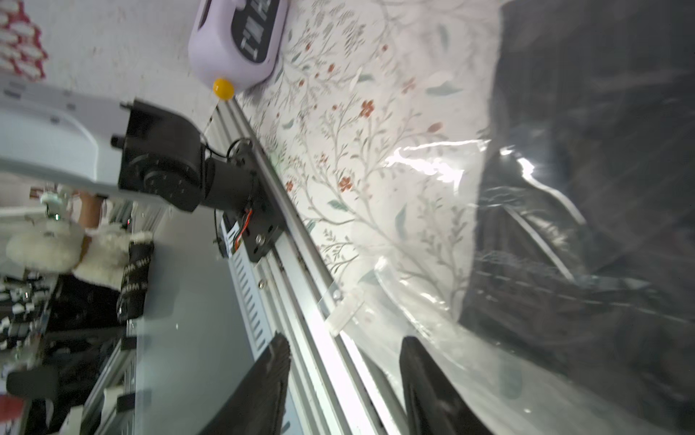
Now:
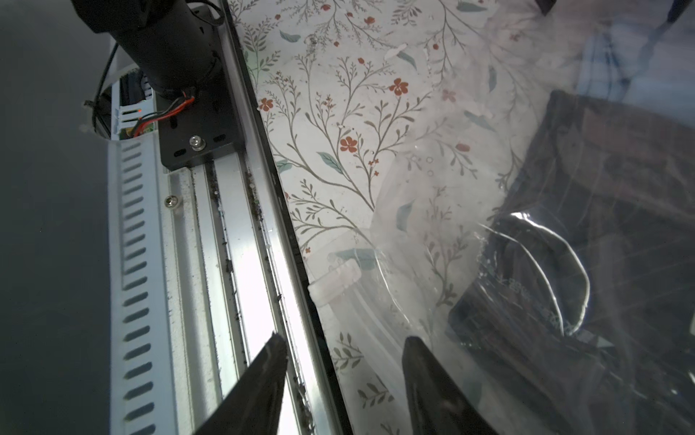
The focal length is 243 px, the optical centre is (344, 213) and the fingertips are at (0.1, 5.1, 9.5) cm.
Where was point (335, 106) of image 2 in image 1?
[328, 158]
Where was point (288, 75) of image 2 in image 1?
[295, 155]
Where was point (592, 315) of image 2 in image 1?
[604, 258]
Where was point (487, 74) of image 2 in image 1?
[438, 36]
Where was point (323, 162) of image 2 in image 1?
[332, 209]
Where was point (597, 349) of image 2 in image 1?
[631, 293]
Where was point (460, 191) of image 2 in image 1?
[444, 173]
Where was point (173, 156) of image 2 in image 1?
[253, 254]
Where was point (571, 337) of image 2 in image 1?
[588, 288]
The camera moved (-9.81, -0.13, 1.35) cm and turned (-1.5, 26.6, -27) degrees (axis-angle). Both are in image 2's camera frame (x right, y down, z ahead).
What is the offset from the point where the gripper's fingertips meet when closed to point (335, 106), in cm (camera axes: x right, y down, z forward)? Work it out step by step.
In image 1: (328, 158)
Lens distortion: small
Without the rotation = (328, 158) rotated by (1.5, -26.6, 27) degrees = (241, 114)
Parallax in x = 241 - 335 = -94 px
Pixels from centre = 241 - 344 = -103 px
Depth = (focal length * move right - pixels from centre * move ahead) / parallax = (243 * (-9.81) - (-103) * 1.35) / (-94) = (-2383.83 - (-139.05)) / (-94) = -2244.78 / (-94) = 23.9 cm
Right of the camera: about -0.9 cm
Down from the camera: about -9.7 cm
From the fingertips = (right, down, depth) - fingertips = (-0.9, -9.7, 23.9) - (0.1, 5.1, 9.5) = (-1.0, -14.8, 14.4) cm
Between the fingers? no
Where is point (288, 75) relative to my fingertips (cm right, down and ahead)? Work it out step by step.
In image 1: (295, 155)
Lens distortion: small
Without the rotation = (295, 155) rotated by (1.5, -26.6, 27) degrees = (203, 87)
Parallax in x = 203 - 288 = -85 px
Pixels from centre = 203 - 344 = -141 px
Depth = (focal length * move right - pixels from centre * move ahead) / parallax = (243 * (-9.81) - (-141) * 1.35) / (-85) = (-2383.83 - (-190.35)) / (-85) = -2193.48 / (-85) = 25.8 cm
Right of the camera: about -6.0 cm
Down from the camera: about -13.6 cm
From the fingertips = (right, down, depth) - fingertips = (-6.0, -13.6, 25.8) - (0.1, 5.1, 9.5) = (-6.1, -18.7, 16.3) cm
Between the fingers? no
